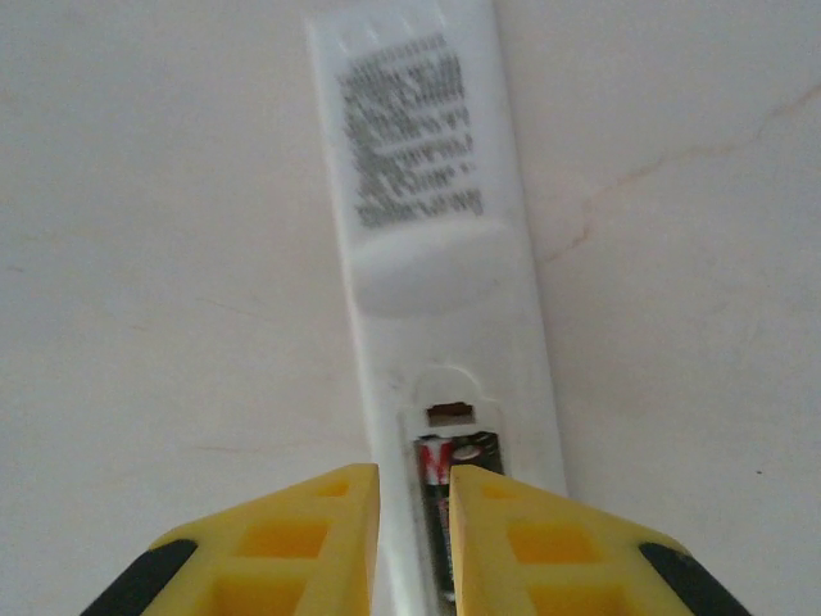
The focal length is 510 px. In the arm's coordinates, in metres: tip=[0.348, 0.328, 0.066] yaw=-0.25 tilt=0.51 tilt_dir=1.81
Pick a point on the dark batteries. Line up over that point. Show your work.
Dark batteries: pixel (470, 454)
Where the gripper would land: (445, 443)
Gap right in the picture ≈ 0.006 m
Gap up in the picture ≈ -0.003 m
Picture right, in the arm's axes = (cos(yaw), sin(yaw)) = (cos(-0.25), sin(-0.25)) = (0.969, -0.247)
Picture up, in the arm's axes = (-sin(yaw), cos(yaw)) = (0.247, 0.969)
Move = gap right · picture right + gap up · picture up = 0.006 · (0.969, -0.247) + (-0.003) · (0.247, 0.969) = (0.005, -0.004) m
Target = tip + move = (0.348, 0.328) + (0.005, -0.004) = (0.353, 0.324) m
Length of the move = √(0.005² + (-0.004)²) = 0.006 m
Lined up before the move (within 0.02 m)? 0.006 < 0.02, so yes
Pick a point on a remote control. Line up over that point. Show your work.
Remote control: pixel (430, 257)
Where the gripper would land: (445, 443)
Gap right in the picture ≈ -0.004 m
Gap up in the picture ≈ 0.045 m
Picture right, in the arm's axes = (cos(yaw), sin(yaw)) = (cos(-0.25), sin(-0.25)) = (0.969, -0.247)
Picture up, in the arm's axes = (-sin(yaw), cos(yaw)) = (0.247, 0.969)
Move = gap right · picture right + gap up · picture up = -0.004 · (0.969, -0.247) + 0.045 · (0.247, 0.969) = (0.007, 0.045) m
Target = tip + move = (0.348, 0.328) + (0.007, 0.045) = (0.355, 0.373) m
Length of the move = √(0.007² + 0.045²) = 0.046 m
Lined up before the move (within 0.02 m)? 0.046 ≥ 0.02, so no
